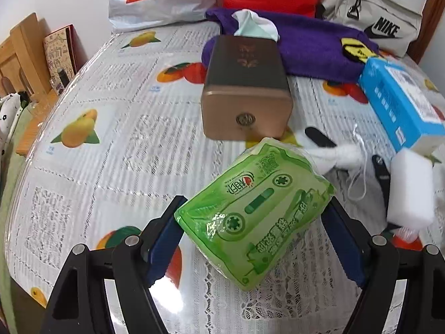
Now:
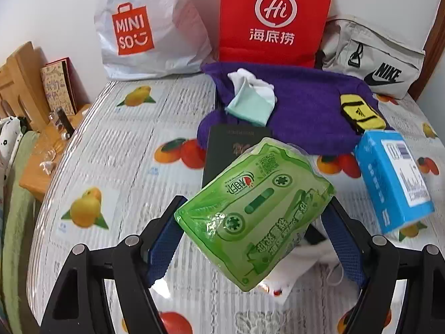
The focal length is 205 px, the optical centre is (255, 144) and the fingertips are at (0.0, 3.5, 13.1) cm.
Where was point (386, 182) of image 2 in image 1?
[395, 99]
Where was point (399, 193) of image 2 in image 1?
[410, 108]
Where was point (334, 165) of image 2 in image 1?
[341, 90]
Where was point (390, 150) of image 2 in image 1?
[395, 74]
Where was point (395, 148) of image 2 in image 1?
[400, 74]
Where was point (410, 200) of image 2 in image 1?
[422, 116]
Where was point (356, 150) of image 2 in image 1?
[361, 79]
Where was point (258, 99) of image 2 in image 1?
[262, 32]
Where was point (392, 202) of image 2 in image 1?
[405, 115]
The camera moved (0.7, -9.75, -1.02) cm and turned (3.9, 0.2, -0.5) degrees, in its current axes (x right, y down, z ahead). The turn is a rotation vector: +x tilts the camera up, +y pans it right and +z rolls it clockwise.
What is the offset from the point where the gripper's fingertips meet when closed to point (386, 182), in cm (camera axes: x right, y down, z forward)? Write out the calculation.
Same point in image 1: (395, 99)
Lens distortion: too large to triangulate
Depth ≈ 24.1 cm
Right of the camera ≈ 18.3 cm
Down from the camera ≈ 5.3 cm
From the fingertips = (right, down, depth) - fingertips = (18.3, 5.3, 24.1) - (0.0, 3.5, 13.1) = (18.3, 1.8, 11.0) cm
Between the fingers? no
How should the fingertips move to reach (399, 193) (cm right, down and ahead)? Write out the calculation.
Same point in image 1: (410, 108)
Lens distortion: too large to triangulate
Depth ≈ 22.0 cm
Right of the camera ≈ 19.3 cm
Down from the camera ≈ 6.5 cm
From the fingertips = (right, down, depth) - fingertips = (19.3, 6.5, 22.0) - (0.0, 3.5, 13.1) = (19.3, 3.0, 8.9) cm
Between the fingers? no
